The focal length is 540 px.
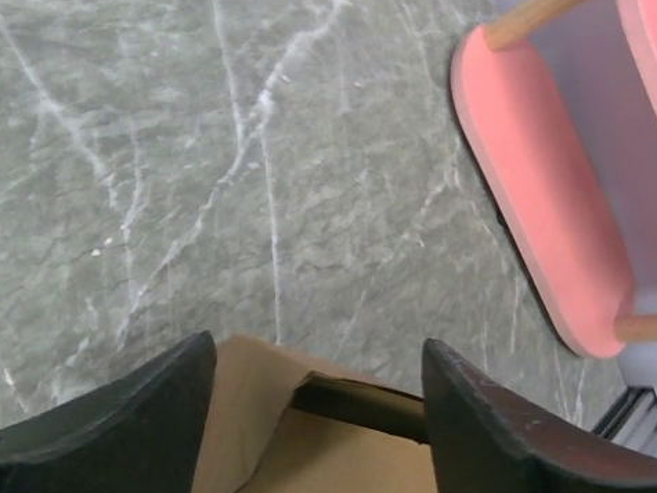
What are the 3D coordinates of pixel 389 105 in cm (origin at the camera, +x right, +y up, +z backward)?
(5.6, 12.9, -50.7)

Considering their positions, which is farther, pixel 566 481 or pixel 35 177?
pixel 35 177

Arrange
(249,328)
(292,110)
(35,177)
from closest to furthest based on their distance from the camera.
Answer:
(35,177), (249,328), (292,110)

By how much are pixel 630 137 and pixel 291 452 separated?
605 millimetres

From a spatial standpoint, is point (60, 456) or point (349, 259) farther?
point (349, 259)

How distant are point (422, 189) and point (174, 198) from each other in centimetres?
24.1

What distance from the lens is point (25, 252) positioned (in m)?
0.308

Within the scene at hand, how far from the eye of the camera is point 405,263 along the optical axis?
479 millimetres

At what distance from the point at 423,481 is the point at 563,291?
1.408 feet

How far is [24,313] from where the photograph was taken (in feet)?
0.988

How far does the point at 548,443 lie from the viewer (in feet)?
0.249

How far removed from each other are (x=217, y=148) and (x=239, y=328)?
0.424 feet

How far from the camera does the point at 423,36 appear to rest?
0.558 m

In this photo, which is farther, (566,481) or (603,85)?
(603,85)

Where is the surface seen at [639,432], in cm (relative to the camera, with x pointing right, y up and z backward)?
(39.3, -23.4, -65.7)

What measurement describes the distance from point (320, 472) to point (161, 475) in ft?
0.252

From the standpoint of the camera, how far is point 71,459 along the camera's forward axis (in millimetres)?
74

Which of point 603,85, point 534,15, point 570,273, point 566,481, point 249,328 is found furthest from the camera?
point 603,85

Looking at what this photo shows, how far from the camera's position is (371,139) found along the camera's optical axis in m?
0.486

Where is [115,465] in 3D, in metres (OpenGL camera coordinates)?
(-0.036, -0.037, -0.089)

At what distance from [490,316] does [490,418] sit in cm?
46.6

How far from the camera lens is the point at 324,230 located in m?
0.435

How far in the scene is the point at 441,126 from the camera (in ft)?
1.792
